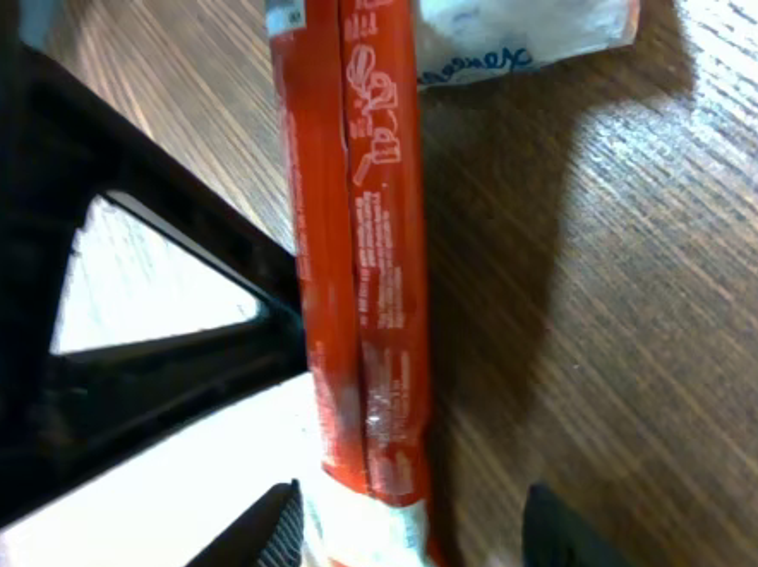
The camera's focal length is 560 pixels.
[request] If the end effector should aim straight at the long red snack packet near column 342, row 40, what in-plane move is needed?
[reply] Approximately 11 millimetres left and 73 millimetres up.
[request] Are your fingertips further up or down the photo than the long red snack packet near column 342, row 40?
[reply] The fingertips are further down in the photo.
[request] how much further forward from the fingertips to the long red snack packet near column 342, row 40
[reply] Roughly 25 millimetres ahead of the tips.
